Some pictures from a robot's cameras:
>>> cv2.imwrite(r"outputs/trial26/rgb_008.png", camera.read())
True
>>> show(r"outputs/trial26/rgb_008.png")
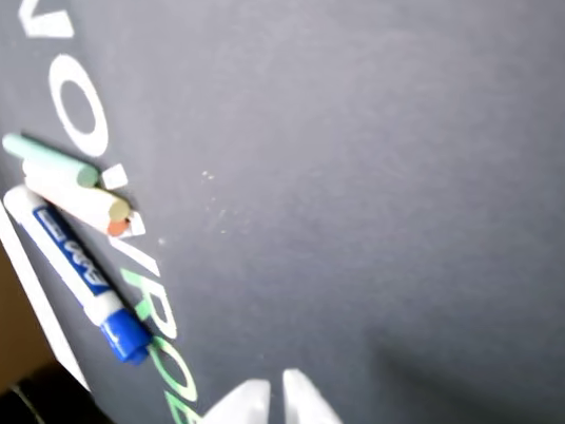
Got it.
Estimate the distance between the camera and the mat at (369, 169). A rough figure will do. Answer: About 3 inches
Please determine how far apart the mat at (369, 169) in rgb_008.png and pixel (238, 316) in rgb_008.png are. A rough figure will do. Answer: About 3 inches
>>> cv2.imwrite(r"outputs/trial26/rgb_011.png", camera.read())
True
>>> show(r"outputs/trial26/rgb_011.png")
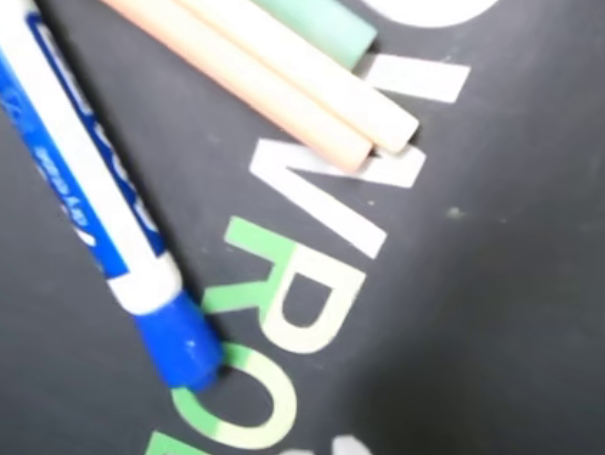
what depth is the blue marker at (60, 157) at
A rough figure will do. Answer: About 5 inches
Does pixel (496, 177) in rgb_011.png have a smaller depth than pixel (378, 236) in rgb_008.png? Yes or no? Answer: No
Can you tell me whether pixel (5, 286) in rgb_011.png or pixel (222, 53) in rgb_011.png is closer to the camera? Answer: Pixel (222, 53) in rgb_011.png
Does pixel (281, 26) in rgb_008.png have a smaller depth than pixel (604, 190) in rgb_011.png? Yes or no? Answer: Yes
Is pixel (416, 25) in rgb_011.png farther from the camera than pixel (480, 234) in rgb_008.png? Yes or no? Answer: Yes
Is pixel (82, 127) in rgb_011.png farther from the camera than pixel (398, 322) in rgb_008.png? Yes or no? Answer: Yes
